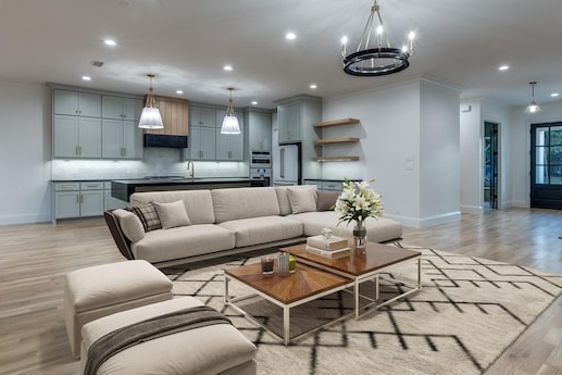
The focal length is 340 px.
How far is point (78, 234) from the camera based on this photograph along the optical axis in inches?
233

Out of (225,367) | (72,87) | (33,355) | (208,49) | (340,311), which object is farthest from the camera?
(72,87)

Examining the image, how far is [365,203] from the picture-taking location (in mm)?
2912

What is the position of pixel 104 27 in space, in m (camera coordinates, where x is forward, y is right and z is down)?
(4.09, -2.10, -1.91)

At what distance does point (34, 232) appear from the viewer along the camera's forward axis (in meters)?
6.12

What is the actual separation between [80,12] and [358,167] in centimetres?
553

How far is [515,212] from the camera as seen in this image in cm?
829

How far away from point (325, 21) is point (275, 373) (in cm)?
351

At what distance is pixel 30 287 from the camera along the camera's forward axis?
3353mm

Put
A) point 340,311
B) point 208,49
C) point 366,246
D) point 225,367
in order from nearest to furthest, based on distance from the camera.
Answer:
point 225,367 → point 340,311 → point 366,246 → point 208,49

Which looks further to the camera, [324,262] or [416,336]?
[324,262]

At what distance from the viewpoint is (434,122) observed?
6.45 meters

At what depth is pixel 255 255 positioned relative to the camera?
435 centimetres

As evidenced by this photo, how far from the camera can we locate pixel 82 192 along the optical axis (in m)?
7.15

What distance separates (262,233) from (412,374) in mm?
2491

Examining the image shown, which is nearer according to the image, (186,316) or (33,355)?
(186,316)

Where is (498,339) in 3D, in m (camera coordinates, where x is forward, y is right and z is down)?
(2.24, 1.42, 0.99)

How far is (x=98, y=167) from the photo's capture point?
7801mm

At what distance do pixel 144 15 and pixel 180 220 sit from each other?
229 centimetres

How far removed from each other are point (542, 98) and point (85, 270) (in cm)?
1002

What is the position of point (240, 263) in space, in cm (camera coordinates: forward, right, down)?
(405, -46, 88)

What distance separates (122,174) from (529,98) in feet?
32.4

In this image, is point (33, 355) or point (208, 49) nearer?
point (33, 355)
